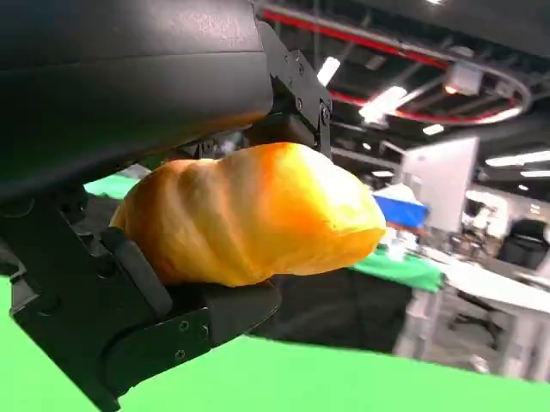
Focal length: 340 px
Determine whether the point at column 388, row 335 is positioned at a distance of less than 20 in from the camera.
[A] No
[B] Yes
A
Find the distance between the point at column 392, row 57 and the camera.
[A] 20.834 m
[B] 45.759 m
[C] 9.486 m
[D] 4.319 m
D
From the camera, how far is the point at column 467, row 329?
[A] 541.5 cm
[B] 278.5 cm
B
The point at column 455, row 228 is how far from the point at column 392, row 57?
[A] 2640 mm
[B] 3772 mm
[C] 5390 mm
B
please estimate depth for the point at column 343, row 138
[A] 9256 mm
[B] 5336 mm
B
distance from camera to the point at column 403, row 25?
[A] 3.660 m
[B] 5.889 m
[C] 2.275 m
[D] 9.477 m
A
